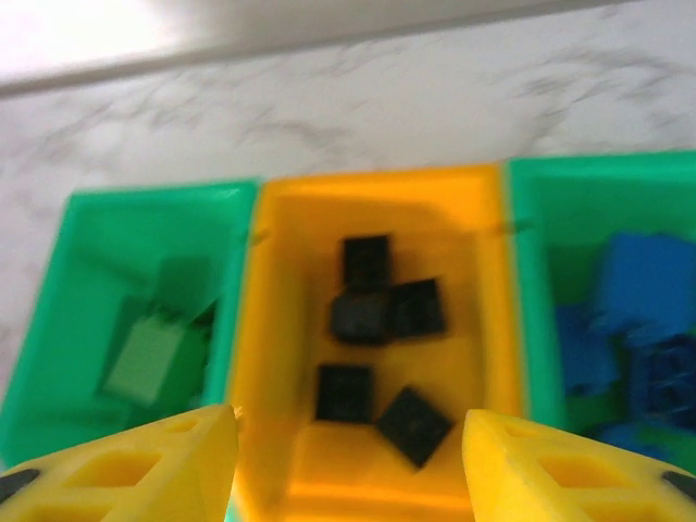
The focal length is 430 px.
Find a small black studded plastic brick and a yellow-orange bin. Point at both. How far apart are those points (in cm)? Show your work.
Small black studded plastic brick: at (411, 424), depth ≈ 21.9 cm
Yellow-orange bin: at (306, 468), depth ≈ 23.6 cm
Offset across the image ≈ 6.4 cm
Depth offset = 23.6 − 21.9 = 1.7 cm
Total distance = √(offset across the image² + depth offset²) = √(6.4² + 1.7²) = 6.6 cm
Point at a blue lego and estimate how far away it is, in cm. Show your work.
Location: (646, 296)
Opposite edges: (642, 345), (649, 235)
Size in pixels = √((649 − 642)² + (345 − 235)²) = 110 px
True size ≈ 4.8 cm
Distance = focal length × true size / size in pixels = 430 × 4.8 / 110 = 18.8 cm
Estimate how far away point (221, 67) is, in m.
0.374
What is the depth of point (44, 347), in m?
0.220
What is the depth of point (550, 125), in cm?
28.8
